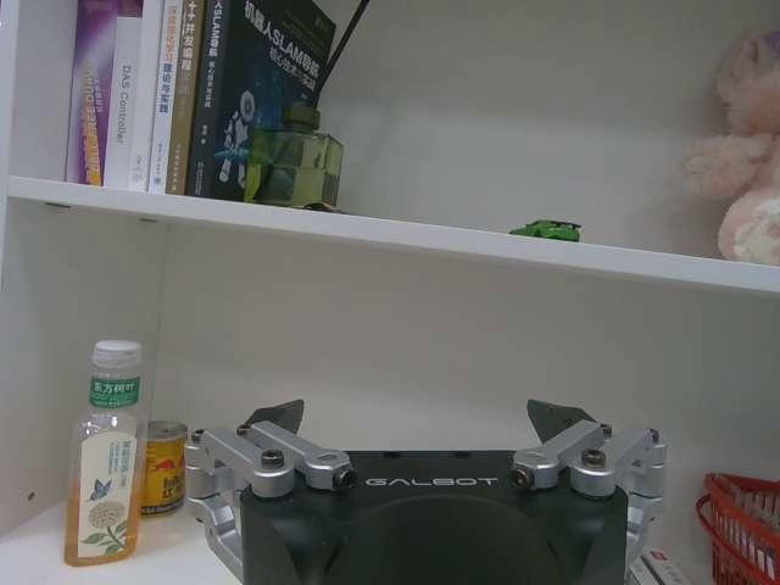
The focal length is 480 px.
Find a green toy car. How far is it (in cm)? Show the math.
Position in the image: (545, 227)
Opposite edges: (524, 226), (580, 233)
Size in the image = √((580 - 524)² + (233 - 226)²) = 56 px
Actual size ≈ 5.1 cm
Distance from the camera = focal length · actual size / size in the image = 480 · 5.1 / 56 = 43.7 cm
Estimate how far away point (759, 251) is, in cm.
38.1
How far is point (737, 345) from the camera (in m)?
0.562
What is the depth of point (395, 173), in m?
0.610
